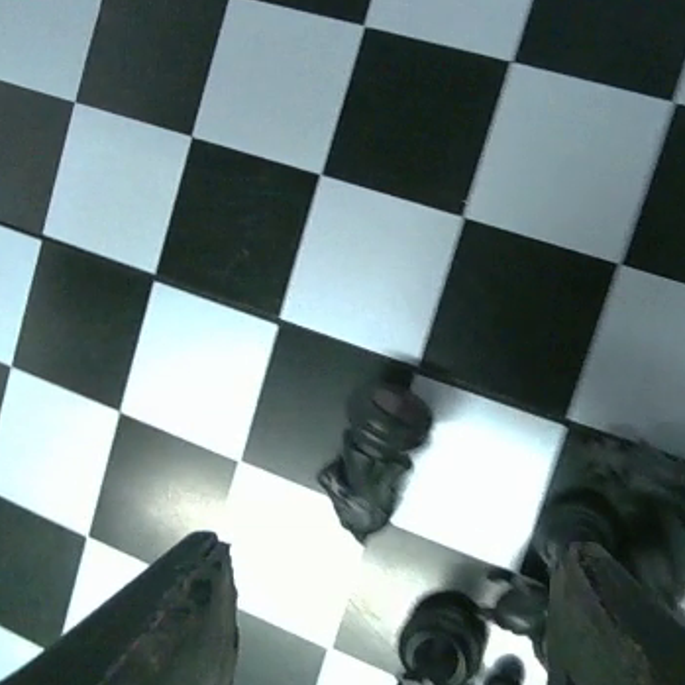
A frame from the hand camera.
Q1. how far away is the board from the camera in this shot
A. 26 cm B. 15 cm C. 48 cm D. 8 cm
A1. B

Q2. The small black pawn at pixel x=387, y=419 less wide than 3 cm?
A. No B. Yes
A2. B

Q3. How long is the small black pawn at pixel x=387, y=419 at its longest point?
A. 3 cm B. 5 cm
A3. A

